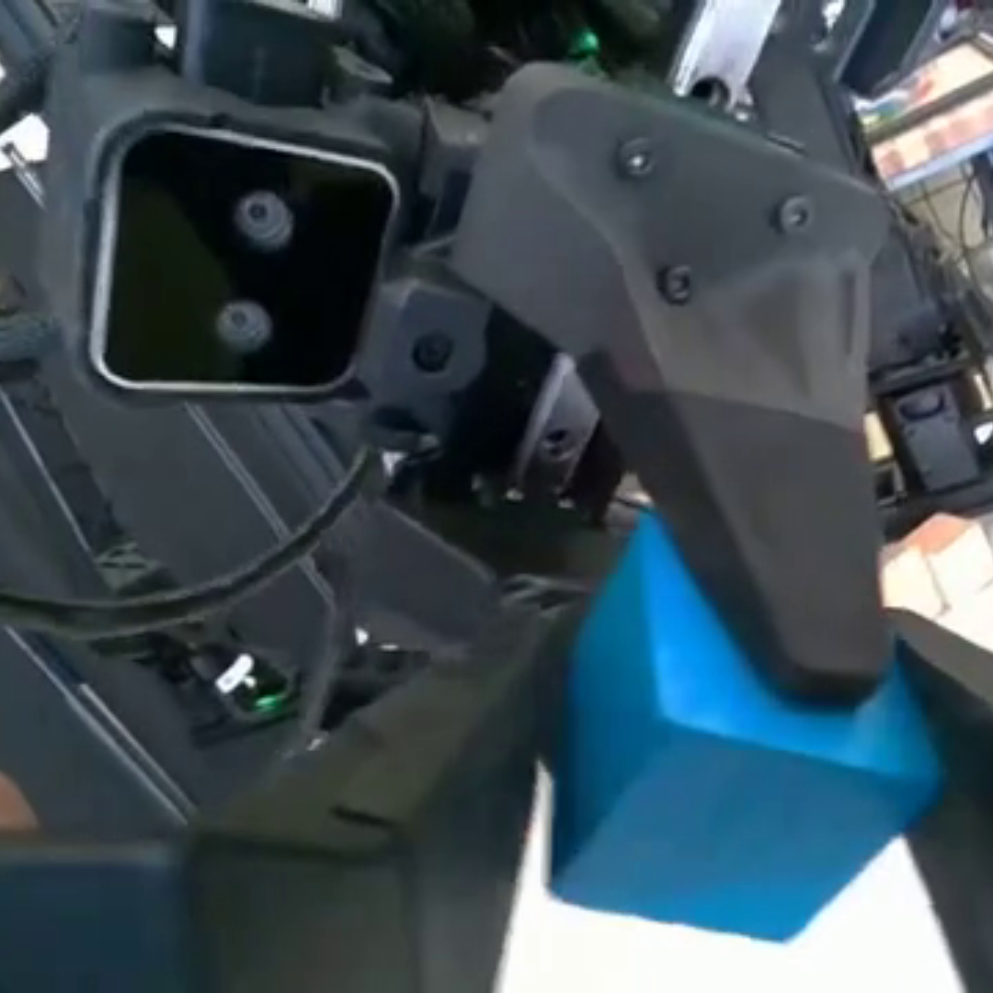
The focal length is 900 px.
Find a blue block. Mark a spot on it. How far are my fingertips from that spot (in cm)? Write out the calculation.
Where the fingertips would meet: pixel (714, 645), depth: about 10.9 cm
Blue block: pixel (735, 795), depth: about 8.4 cm
Ahead = object depth - fingertip depth = 8.4 - 10.9 = -2.5 cm
Right of the fingertips: about 0.0 cm
Down from the fingertips: about 1.0 cm
Total distance = sqrt(ahead^2 + right^2 + down^2) = sqrt((-2.5)^2 + 0.0^2 + 1.0^2) = 2.7 cm
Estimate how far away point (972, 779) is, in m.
0.079
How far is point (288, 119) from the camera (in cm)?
12.7
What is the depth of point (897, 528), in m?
0.494
